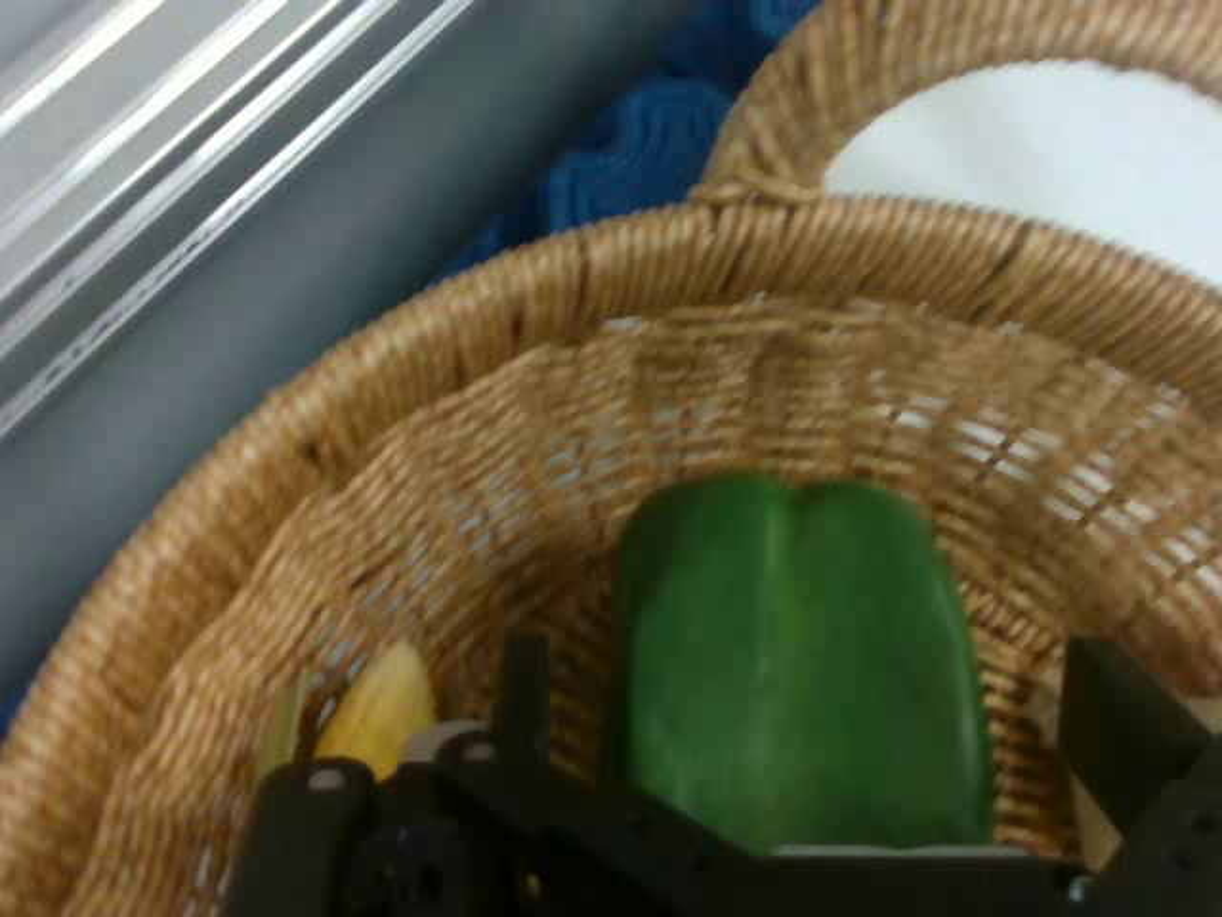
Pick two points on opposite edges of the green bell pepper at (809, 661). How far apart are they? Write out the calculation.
Real span ~ 5.7 cm
Opposite edges: (621, 668), (974, 655)
Apparent span = sqrt((974 - 621)**2 + (668 - 655)**2) = 353 px
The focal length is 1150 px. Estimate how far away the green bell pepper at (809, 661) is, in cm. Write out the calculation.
Depth = focal length * real span / apparent span = 1150 * 5.7 / 353 = 18.6 cm
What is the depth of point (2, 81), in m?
0.356
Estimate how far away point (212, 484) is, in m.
0.185
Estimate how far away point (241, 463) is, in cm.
18.6
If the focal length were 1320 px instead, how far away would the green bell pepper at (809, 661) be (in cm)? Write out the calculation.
Depth = focal length * real span / apparent span = 1320 * 5.7 / 353 = 21.3 cm
